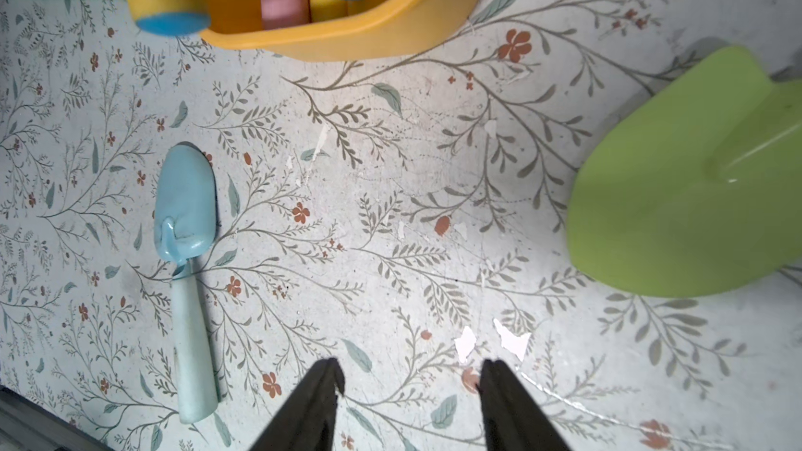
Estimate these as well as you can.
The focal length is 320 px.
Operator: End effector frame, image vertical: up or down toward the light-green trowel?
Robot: up
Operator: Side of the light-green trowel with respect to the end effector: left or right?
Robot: right
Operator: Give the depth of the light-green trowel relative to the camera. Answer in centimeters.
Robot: 12.9 centimetres
